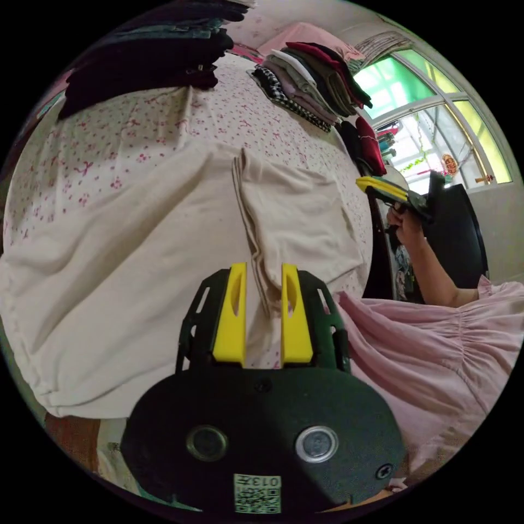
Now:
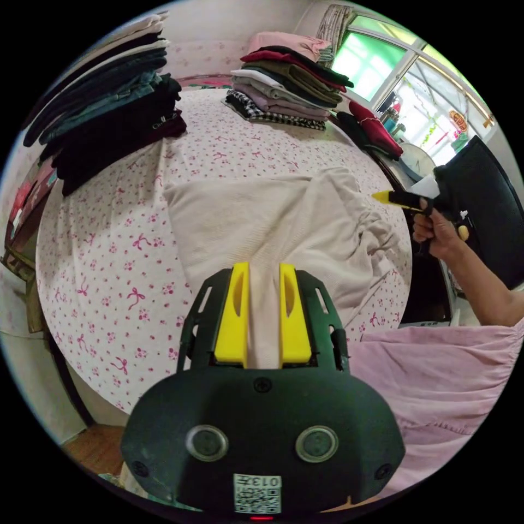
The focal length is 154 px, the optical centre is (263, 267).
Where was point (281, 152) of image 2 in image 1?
[295, 141]
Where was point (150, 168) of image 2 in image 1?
[173, 110]
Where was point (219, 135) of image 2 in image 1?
[245, 104]
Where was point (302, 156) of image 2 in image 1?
[309, 151]
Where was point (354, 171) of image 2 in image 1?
[344, 177]
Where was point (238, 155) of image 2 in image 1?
[261, 130]
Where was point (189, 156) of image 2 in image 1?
[216, 113]
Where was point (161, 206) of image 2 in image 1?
[185, 152]
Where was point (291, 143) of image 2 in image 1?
[303, 136]
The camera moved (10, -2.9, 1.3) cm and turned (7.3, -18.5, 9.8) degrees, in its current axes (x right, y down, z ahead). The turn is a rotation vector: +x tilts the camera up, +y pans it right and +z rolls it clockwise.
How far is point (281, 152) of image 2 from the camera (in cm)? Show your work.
Match in image 1: (295, 141)
Lens distortion: too large to triangulate
Depth by eye ≈ 34.9 cm
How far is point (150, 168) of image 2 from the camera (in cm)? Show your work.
Match in image 1: (173, 110)
Lens distortion: too large to triangulate
Depth by eye ≈ 24.5 cm
